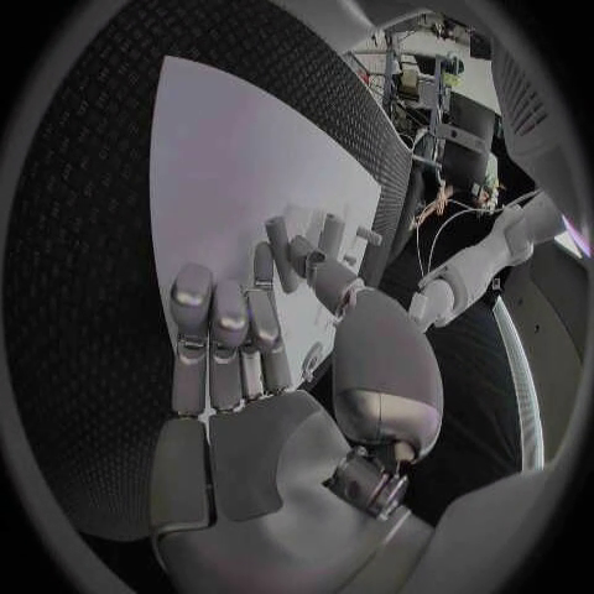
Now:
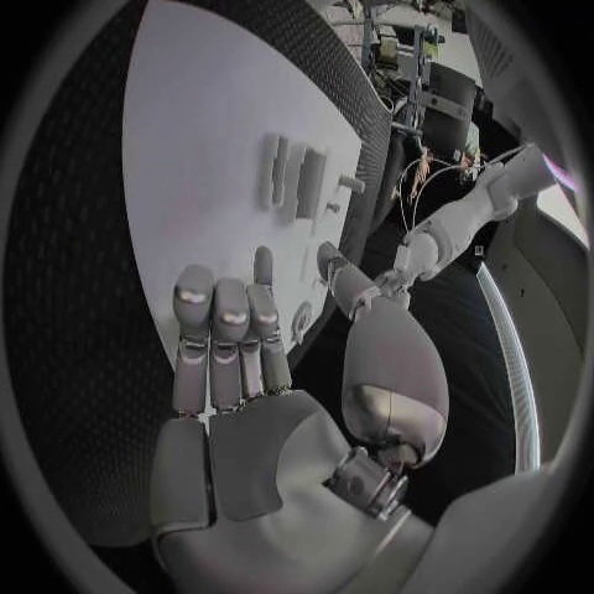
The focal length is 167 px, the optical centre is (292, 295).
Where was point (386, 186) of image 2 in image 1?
[405, 219]
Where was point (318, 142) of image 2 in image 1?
[337, 200]
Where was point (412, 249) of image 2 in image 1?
[428, 296]
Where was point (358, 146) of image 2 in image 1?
[377, 193]
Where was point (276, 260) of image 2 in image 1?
[291, 312]
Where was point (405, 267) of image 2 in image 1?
[420, 317]
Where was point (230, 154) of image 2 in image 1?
[252, 226]
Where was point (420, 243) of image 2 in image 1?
[435, 289]
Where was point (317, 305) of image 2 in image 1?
[327, 344]
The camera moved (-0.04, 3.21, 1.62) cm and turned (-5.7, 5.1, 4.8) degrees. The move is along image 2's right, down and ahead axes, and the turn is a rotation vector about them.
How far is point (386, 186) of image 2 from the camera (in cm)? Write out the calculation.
Same point in image 1: (405, 219)
Lens distortion: too large to triangulate
Estimated depth ≈ 117.6 cm
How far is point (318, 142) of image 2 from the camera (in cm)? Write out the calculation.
Same point in image 1: (337, 200)
Lens distortion: too large to triangulate
Estimated depth ≈ 17.7 cm
